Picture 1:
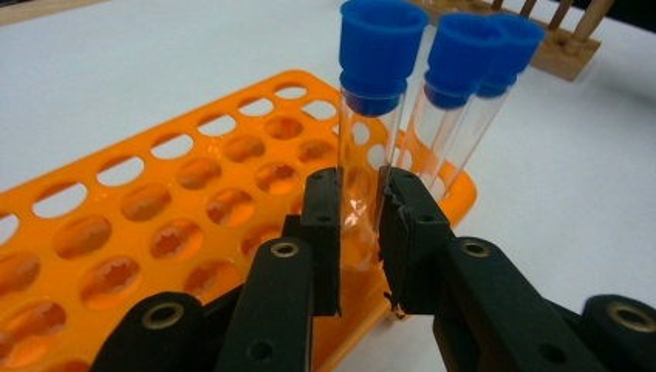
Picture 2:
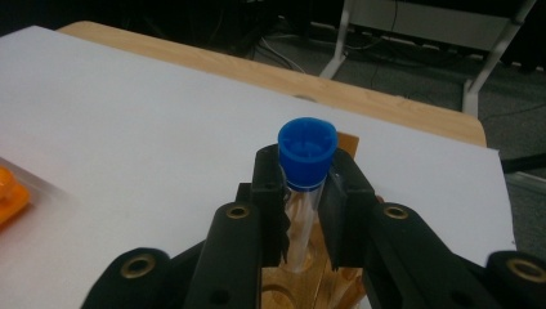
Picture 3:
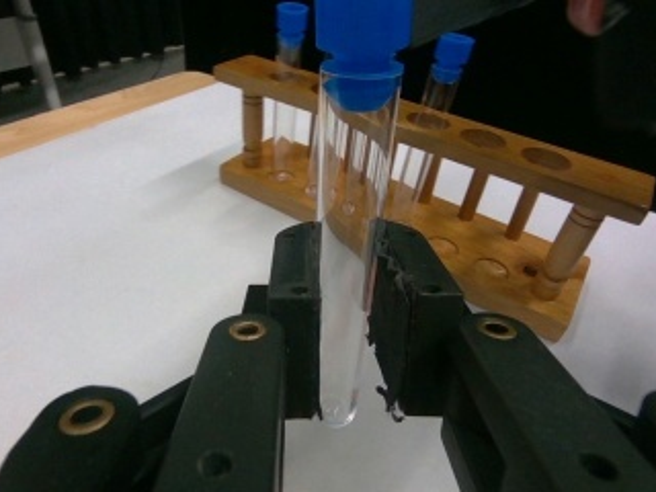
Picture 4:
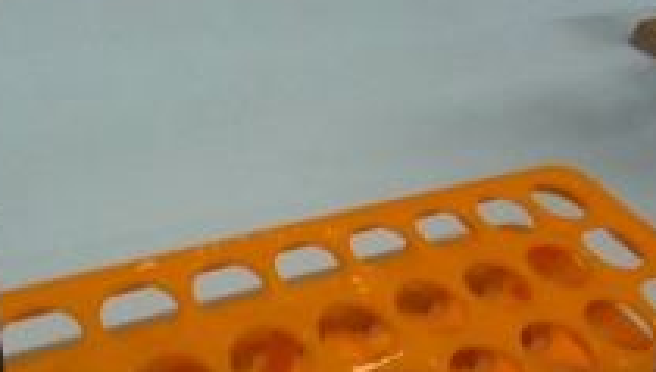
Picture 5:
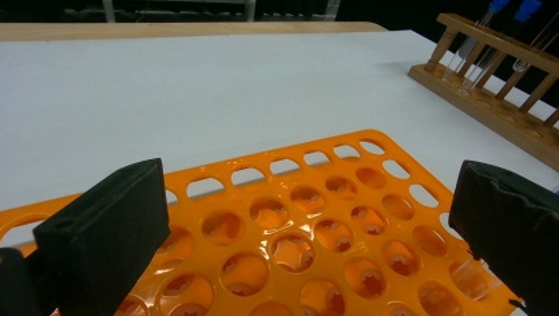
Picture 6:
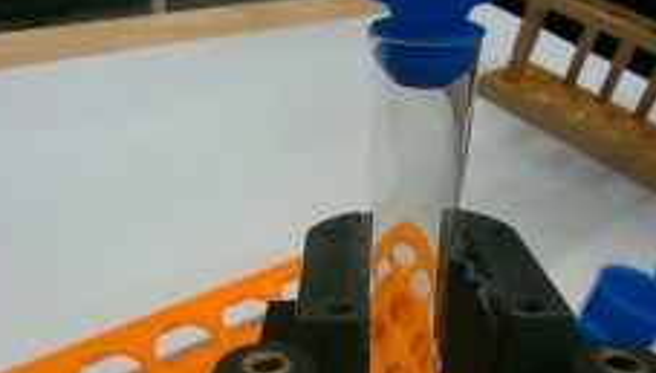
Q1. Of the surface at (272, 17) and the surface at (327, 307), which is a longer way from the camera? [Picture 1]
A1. the surface at (272, 17)

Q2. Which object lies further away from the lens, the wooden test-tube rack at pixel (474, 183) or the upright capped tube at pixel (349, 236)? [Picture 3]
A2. the wooden test-tube rack

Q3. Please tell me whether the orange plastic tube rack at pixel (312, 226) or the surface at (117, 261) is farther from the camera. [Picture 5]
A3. the orange plastic tube rack at pixel (312, 226)

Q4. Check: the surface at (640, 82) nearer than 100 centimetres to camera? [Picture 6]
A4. yes

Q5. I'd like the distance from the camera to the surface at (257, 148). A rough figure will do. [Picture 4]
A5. 29 centimetres

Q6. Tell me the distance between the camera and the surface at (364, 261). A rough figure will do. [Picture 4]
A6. 19 centimetres

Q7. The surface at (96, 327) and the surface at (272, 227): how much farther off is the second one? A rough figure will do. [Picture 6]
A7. 7 centimetres

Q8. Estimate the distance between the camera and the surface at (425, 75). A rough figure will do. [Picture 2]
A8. 166 centimetres

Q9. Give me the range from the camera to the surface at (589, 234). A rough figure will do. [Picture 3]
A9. 22 centimetres

